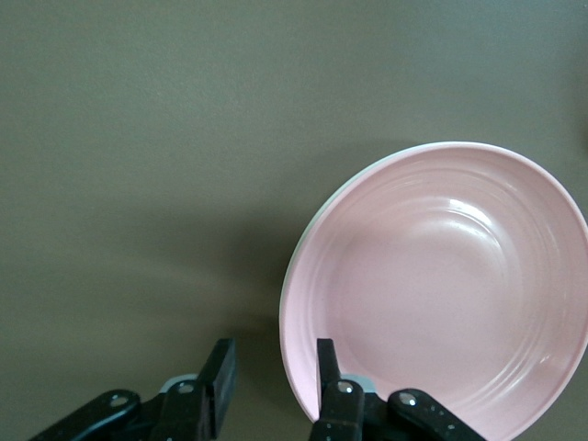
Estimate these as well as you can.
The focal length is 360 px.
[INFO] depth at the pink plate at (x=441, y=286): 0.23 m.
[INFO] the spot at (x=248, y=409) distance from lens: 0.24 m.
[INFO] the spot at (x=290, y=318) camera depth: 0.21 m.
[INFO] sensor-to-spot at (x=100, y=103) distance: 0.19 m.
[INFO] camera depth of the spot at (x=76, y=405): 0.22 m.
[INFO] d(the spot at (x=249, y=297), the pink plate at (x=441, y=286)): 0.12 m.
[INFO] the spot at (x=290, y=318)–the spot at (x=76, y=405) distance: 0.15 m.
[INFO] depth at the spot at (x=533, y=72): 0.22 m.
